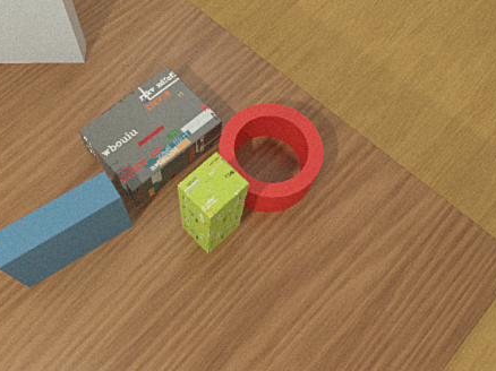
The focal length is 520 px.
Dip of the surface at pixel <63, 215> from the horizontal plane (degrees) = 0
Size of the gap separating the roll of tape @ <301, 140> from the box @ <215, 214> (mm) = 16
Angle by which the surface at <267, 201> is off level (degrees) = 89
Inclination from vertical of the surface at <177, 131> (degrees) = 90
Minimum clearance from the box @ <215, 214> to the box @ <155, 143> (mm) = 47
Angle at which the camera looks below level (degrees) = 68
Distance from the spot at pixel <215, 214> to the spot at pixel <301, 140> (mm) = 166
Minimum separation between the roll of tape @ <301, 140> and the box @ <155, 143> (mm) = 6
